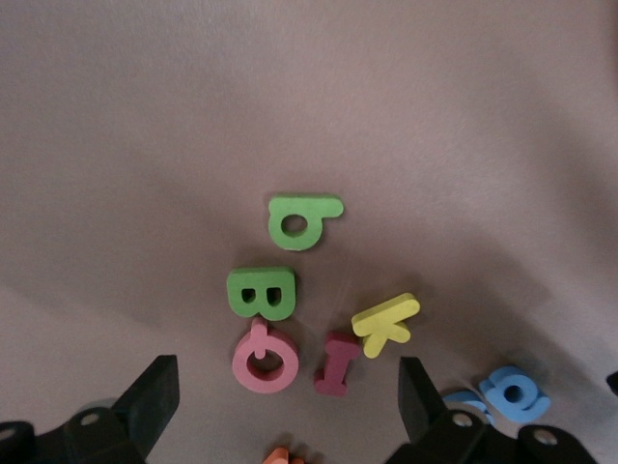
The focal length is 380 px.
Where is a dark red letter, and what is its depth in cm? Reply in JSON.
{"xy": [336, 362], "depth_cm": 18.4}
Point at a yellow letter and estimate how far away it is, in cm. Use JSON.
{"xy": [384, 325], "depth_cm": 17.9}
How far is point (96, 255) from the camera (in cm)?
17.4
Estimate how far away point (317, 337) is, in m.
0.189
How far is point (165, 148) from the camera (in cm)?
16.1
